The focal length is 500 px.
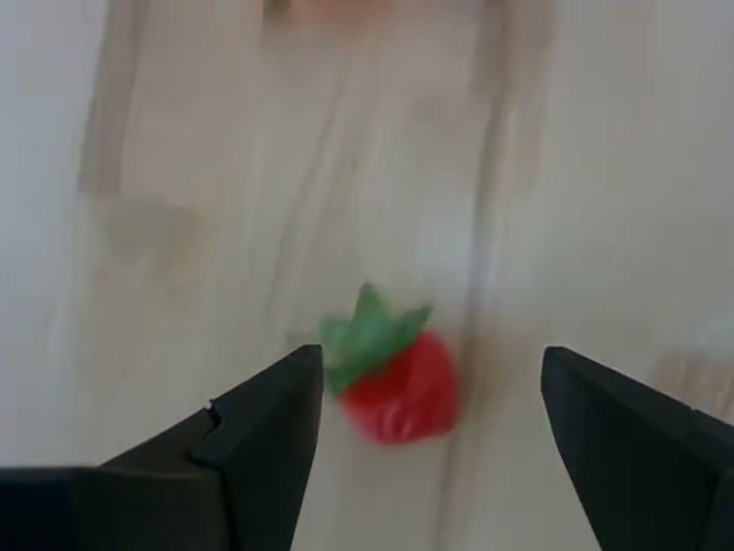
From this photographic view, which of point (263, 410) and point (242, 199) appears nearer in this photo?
point (263, 410)

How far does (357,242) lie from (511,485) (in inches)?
3.38

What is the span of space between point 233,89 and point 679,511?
14.5 centimetres

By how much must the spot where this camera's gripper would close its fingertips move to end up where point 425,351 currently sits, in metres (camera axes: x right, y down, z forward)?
(0.000, -0.001, 0.014)

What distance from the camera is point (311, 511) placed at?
144 millimetres

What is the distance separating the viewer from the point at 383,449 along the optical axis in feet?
0.475

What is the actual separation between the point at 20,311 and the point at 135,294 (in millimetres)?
32

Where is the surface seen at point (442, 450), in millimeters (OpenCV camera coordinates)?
(22, 52, 145)

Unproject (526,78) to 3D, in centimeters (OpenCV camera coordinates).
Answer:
(4.9, -6.0, 14.9)

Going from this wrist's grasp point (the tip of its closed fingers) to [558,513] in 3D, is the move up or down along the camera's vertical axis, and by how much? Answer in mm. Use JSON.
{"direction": "down", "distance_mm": 51}

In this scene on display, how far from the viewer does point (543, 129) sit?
0.489 feet

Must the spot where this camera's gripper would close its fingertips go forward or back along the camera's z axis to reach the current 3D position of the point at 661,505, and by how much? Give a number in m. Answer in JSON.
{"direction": "back", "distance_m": 0.043}

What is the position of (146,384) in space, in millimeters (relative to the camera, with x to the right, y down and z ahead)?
(-63, 31, 144)

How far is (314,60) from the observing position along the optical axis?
5.84 inches

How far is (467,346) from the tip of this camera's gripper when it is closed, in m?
0.040

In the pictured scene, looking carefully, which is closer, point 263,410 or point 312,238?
point 263,410

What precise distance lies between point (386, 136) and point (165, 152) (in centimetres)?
6.4

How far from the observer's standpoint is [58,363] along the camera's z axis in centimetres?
14.4

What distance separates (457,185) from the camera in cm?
14.8

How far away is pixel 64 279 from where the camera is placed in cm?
14.5

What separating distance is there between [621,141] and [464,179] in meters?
0.051

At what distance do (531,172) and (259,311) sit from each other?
0.091m

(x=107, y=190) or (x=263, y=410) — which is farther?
(x=107, y=190)

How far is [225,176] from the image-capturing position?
0.482 feet

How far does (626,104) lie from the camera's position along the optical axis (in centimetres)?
15.0
